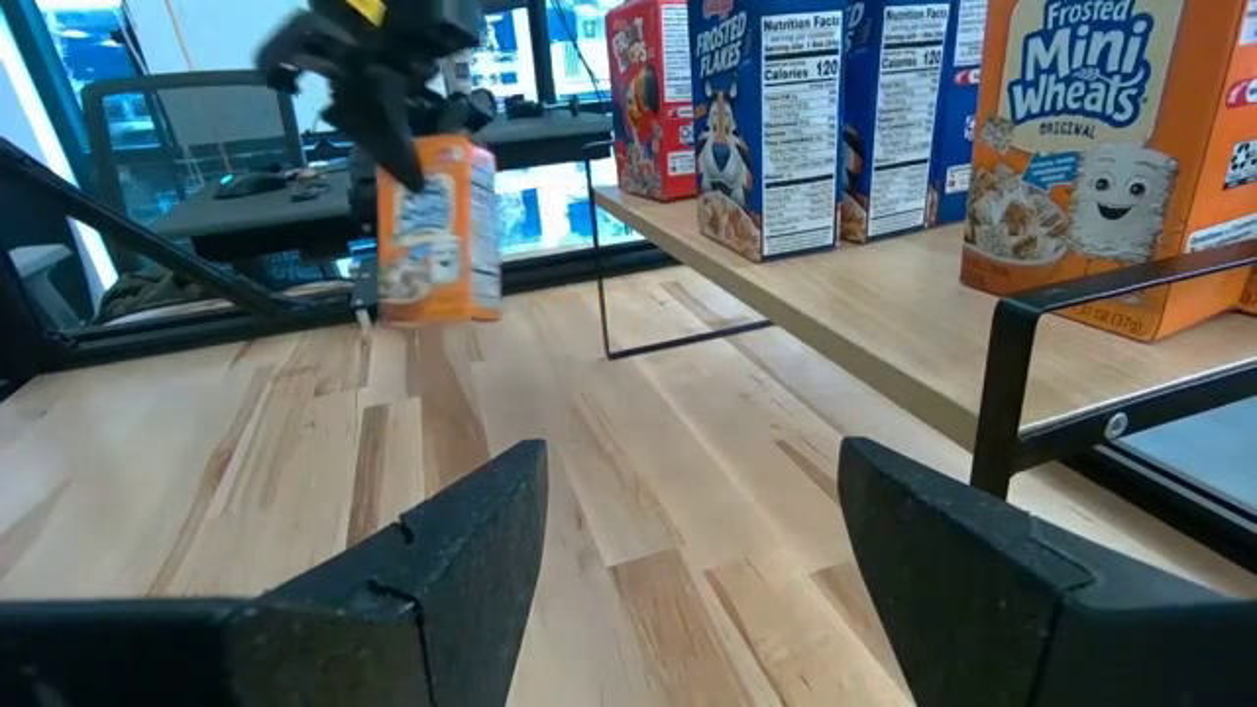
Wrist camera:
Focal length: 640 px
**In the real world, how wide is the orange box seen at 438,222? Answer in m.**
About 0.083 m across.

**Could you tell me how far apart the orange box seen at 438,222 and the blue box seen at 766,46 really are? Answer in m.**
Close to 0.260 m.

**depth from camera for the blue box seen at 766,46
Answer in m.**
The depth is 0.251 m.

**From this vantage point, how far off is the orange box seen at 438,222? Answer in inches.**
That's 16.9 in.

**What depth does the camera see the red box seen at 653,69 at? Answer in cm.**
40.3 cm, roughly.

